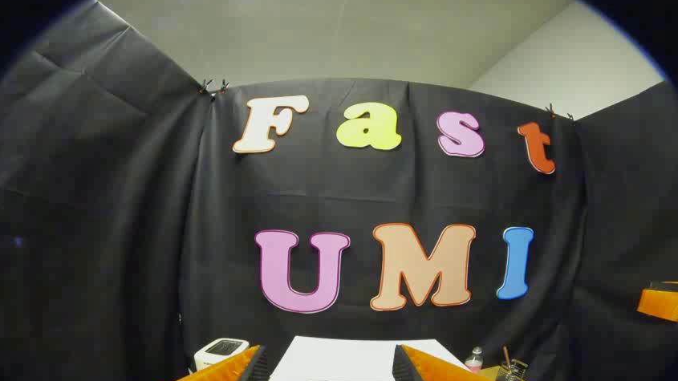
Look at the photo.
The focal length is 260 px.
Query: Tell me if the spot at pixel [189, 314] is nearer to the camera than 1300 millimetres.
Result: yes
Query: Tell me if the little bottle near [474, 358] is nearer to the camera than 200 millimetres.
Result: no
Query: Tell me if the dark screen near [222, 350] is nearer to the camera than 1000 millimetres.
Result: yes
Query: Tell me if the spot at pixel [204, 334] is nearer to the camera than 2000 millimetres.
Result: yes
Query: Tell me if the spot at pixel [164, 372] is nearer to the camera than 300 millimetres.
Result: no
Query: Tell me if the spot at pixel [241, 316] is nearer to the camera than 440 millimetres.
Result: no
